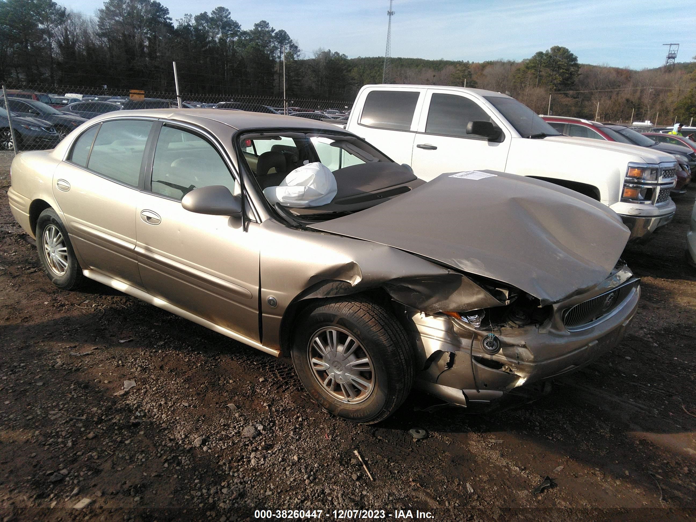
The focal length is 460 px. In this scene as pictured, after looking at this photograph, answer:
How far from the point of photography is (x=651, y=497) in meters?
2.27

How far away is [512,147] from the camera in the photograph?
575 centimetres

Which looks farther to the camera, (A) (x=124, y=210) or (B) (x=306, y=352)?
(A) (x=124, y=210)

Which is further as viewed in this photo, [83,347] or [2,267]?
[2,267]

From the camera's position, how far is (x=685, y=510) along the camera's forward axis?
2.19 m

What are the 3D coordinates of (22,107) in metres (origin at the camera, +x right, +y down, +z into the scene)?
(-9.84, -4.64, 13.91)

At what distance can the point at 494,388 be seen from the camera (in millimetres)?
2367

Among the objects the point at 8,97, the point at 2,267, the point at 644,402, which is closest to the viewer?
the point at 644,402

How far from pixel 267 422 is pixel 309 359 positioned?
17.3 inches

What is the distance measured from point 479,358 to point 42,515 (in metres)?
2.12

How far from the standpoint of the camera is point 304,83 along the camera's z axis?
100 feet

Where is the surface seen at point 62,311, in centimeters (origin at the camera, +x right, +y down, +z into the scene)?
(-246, 44, 397)

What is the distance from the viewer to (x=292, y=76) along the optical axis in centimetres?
3189

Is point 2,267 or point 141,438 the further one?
point 2,267

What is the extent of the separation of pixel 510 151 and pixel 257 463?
486 centimetres

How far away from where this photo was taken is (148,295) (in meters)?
3.54

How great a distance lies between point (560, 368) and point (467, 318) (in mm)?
597

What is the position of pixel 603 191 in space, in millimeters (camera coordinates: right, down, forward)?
(2939, -804, 5281)

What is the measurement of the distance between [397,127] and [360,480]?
17.5ft

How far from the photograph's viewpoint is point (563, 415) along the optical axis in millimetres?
2889

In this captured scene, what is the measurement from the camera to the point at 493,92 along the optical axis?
6480 mm

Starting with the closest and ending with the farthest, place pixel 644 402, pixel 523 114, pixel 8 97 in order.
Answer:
1. pixel 644 402
2. pixel 523 114
3. pixel 8 97

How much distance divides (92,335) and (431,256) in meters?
2.80
